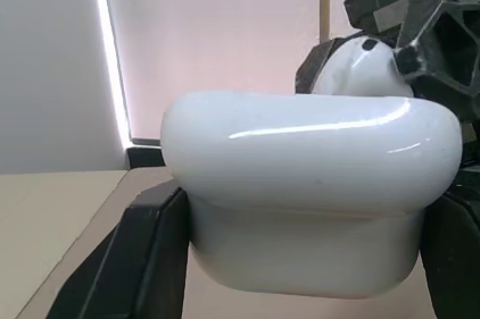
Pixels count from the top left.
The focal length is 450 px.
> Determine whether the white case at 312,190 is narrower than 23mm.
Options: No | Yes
No
